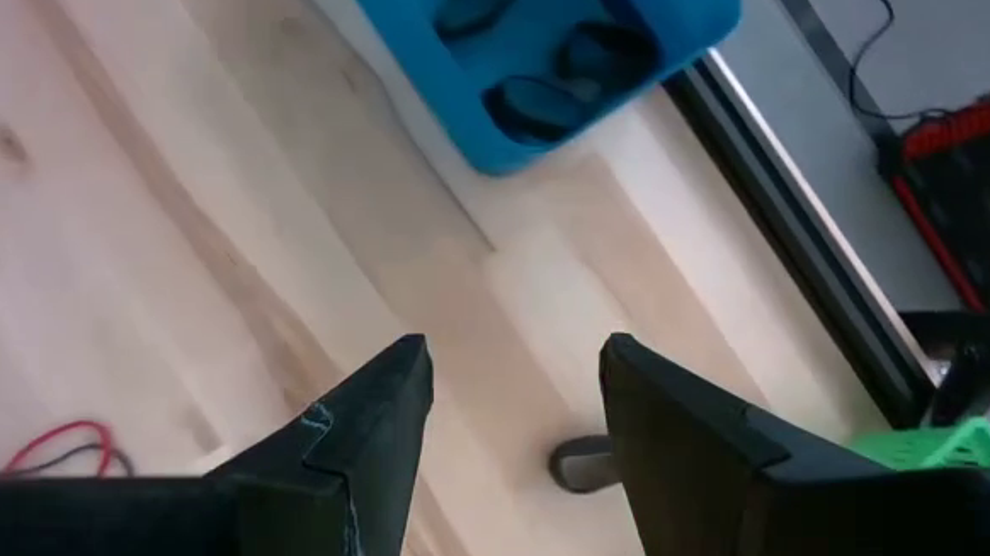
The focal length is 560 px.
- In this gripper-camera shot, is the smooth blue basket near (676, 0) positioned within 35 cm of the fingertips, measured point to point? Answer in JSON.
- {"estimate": true}
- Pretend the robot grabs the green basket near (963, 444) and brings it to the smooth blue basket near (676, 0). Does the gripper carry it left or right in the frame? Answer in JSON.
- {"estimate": "left"}
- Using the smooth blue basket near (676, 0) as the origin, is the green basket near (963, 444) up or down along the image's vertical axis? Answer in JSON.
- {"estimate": "down"}
